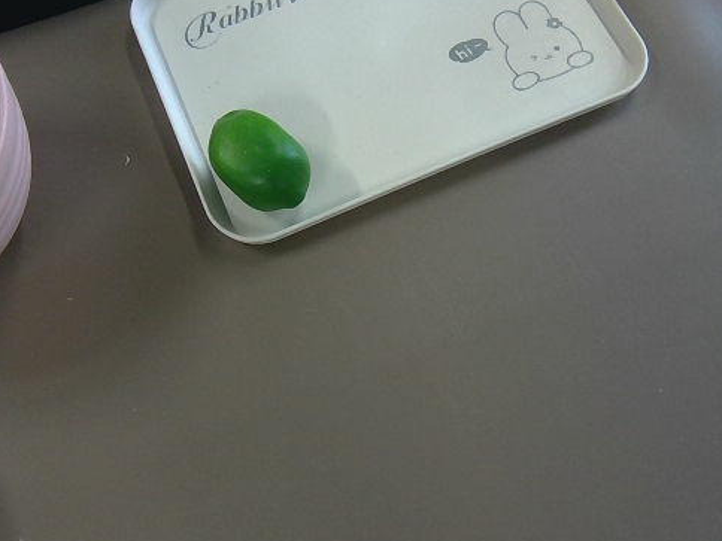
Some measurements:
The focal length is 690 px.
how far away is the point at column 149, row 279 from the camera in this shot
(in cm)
42.9cm
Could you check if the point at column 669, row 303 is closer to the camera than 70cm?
yes
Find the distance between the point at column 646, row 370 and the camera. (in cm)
39.3cm
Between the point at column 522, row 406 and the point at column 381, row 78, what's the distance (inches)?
9.2in
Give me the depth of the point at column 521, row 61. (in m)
0.468m
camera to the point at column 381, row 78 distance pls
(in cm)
46.9cm
